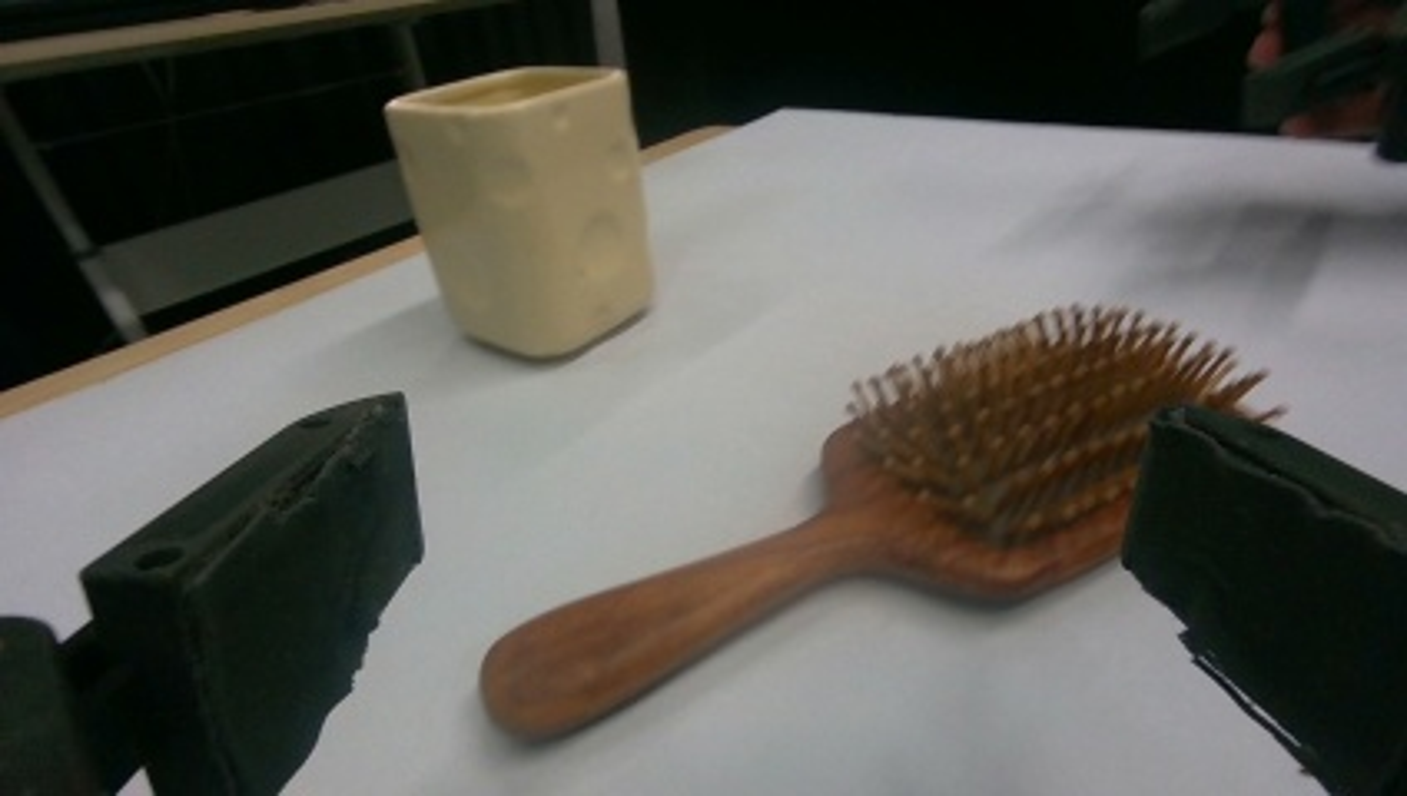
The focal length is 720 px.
Input: A tray lid slides in from the camera's right side. Which is hidden first: the brush at pixel (927, 482) or the cup at pixel (522, 207)?
(A) the brush
(B) the cup
Output: A
Input: After turning the image a quarter turn clockwise, would the cup at pixel (522, 207) sit above or below the brush at pixel (927, 482)?
(A) above
(B) below
Output: A
